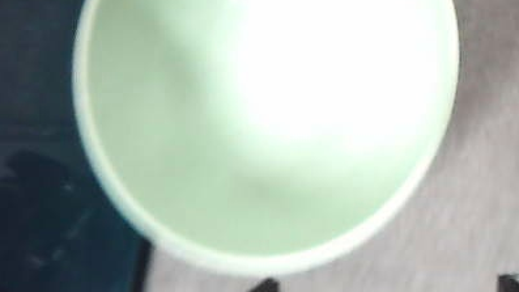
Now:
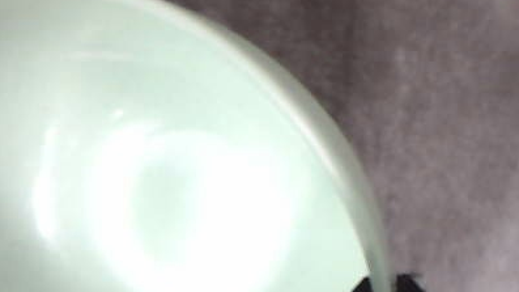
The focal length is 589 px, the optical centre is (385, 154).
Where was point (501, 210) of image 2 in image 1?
out of view
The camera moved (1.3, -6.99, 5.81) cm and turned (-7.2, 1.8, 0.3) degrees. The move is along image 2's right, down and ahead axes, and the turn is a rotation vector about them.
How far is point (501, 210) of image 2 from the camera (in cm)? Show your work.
Match in image 1: out of view, so can't triangulate
Depth ≈ 17.1 cm
